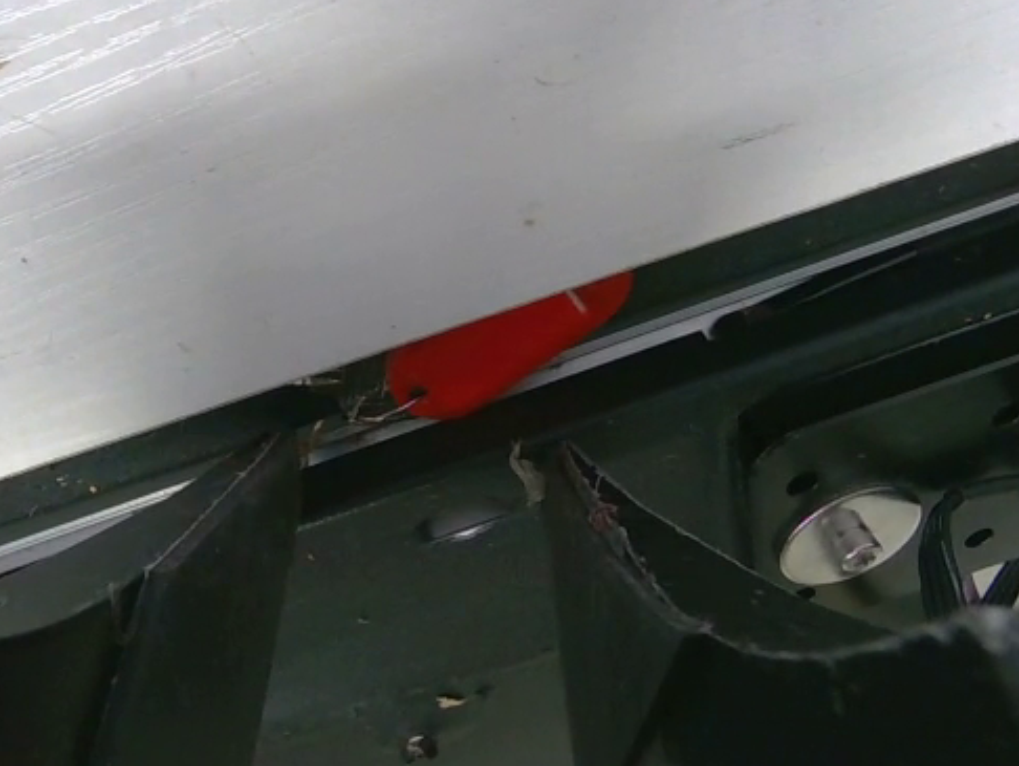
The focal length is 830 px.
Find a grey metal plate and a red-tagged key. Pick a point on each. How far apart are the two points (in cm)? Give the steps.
Grey metal plate: pixel (162, 129), depth ≈ 9.9 cm
Red-tagged key: pixel (445, 374), depth ≈ 13.9 cm
Offset in the image plane ≈ 4.5 cm
Depth offset = 13.9 − 9.9 = 4.0 cm
Total distance = √(offset in the image plane² + depth offset²) = √(4.5² + 4.0²) = 6.0 cm
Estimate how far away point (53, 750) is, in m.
0.061
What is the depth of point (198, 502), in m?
0.106
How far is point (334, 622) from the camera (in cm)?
16.7
